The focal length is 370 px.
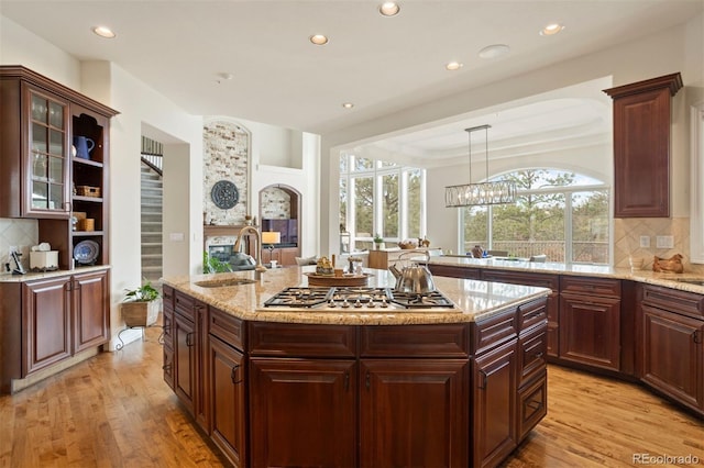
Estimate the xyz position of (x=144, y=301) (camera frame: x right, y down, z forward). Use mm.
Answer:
(-2219, 724, 3957)

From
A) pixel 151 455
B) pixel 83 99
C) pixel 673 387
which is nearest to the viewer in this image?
pixel 151 455

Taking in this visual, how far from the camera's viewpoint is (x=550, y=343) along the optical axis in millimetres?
3496

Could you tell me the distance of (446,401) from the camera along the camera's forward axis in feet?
5.49

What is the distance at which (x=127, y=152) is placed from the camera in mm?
4113

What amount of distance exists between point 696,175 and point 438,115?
257cm

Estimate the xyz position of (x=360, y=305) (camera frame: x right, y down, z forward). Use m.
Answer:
(0.04, 0.35, 1.78)

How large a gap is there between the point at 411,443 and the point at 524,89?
3620 mm

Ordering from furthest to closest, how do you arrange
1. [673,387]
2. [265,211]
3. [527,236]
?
[265,211] → [527,236] → [673,387]

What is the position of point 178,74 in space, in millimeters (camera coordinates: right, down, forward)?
(-1845, -1704, 3938)

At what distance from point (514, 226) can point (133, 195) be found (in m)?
6.87

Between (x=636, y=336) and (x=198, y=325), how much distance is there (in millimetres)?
3319

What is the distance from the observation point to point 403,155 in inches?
322

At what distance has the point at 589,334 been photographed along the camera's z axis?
3.26 m

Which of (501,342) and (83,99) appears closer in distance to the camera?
(501,342)

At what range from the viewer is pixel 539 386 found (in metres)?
2.23

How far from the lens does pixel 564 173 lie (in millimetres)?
7047

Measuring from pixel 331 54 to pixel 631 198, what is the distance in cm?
291

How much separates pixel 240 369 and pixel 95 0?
284 cm

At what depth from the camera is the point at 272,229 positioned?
35.4ft

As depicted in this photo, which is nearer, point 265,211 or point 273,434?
point 273,434

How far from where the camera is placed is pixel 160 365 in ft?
11.5

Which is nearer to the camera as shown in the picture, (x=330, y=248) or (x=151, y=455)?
(x=151, y=455)
